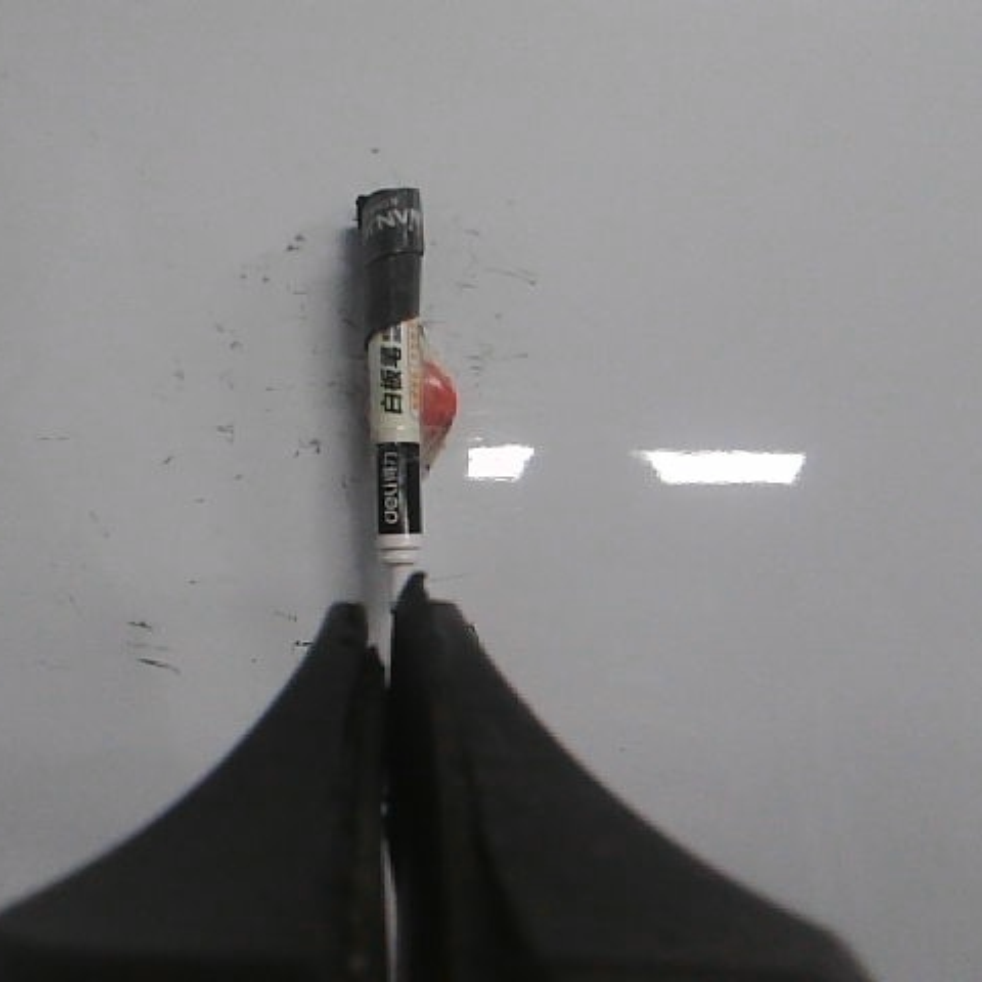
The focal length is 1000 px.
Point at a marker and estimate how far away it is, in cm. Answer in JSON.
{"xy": [389, 215], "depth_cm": 30.0}
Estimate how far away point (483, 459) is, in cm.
33.1
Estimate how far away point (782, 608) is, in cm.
32.5
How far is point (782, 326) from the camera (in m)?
0.334
